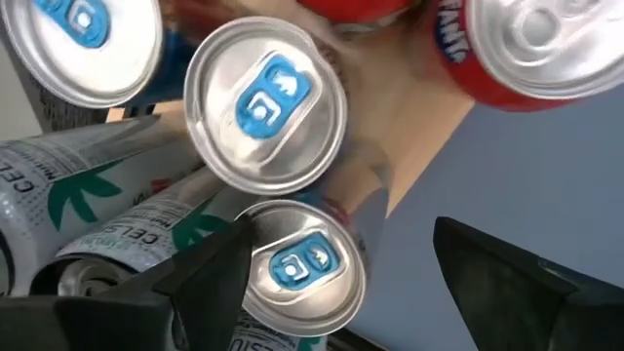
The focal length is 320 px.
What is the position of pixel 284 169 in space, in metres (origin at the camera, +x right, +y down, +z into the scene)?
(-0.009, -0.003, 0.098)

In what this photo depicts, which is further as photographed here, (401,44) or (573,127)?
(573,127)

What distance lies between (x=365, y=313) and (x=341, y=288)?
0.750 feet

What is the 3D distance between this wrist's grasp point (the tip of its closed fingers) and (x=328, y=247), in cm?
1.1

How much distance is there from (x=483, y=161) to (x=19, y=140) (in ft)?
0.943

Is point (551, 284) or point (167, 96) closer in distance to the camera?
point (551, 284)

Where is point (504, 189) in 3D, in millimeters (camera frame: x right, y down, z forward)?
(157, 8, 259)

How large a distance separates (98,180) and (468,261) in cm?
14.4

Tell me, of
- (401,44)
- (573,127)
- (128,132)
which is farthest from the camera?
(573,127)

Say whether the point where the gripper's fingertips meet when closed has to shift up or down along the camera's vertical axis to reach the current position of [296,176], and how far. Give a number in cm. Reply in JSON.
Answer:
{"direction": "up", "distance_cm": 2.0}

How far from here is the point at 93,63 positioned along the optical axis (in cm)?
9.9

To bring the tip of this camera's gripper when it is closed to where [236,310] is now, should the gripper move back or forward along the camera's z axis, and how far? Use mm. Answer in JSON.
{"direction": "back", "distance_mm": 19}

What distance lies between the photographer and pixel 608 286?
6.2 centimetres

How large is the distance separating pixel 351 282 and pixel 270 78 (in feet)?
0.224

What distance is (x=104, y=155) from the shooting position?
5.64 inches

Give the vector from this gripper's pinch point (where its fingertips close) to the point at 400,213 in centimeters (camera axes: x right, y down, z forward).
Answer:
(6.5, 1.0, 16.8)

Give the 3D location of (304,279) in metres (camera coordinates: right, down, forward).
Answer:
(-0.003, 0.033, 0.106)

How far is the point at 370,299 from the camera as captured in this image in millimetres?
303

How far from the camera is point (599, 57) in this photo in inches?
3.45

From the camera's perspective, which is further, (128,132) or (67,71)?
(128,132)

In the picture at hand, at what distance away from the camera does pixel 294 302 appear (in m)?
0.109

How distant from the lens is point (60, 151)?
0.128 metres

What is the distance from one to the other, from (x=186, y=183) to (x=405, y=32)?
162 mm

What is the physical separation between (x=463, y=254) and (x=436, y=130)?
14.5 centimetres

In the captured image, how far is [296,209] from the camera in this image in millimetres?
102

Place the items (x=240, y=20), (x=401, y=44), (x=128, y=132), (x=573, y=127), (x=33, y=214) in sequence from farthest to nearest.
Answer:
(x=573, y=127)
(x=401, y=44)
(x=128, y=132)
(x=33, y=214)
(x=240, y=20)

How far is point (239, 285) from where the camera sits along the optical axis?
0.092 m
